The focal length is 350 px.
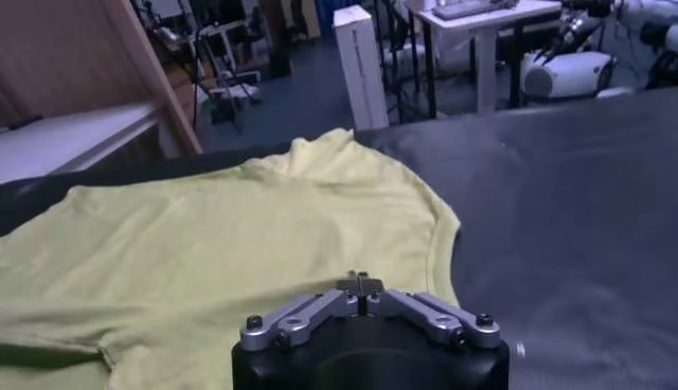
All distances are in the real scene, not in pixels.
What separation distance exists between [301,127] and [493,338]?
9.780ft

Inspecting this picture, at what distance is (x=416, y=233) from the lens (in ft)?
1.04

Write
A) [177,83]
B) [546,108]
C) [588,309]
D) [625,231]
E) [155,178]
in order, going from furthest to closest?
[177,83] → [155,178] → [546,108] → [625,231] → [588,309]

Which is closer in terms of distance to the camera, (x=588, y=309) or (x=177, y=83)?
(x=588, y=309)

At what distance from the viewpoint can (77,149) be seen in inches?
34.35

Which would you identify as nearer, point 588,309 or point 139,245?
point 588,309

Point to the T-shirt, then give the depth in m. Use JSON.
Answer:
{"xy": [233, 254], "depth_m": 0.347}

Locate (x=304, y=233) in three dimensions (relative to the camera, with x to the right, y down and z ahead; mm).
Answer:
(-36, 33, 352)

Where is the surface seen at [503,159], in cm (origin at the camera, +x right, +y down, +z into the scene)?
(18.6, -4.7, 39.5)

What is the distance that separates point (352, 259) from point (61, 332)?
0.26 metres

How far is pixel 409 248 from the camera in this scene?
0.999 ft

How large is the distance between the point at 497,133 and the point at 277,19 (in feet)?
22.95

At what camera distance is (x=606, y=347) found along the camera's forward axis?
8.07 inches

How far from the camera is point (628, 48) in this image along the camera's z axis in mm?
2800

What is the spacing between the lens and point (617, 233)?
274mm

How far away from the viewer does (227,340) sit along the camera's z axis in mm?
259

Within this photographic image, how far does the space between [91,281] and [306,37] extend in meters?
7.51

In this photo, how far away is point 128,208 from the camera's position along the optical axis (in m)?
0.48
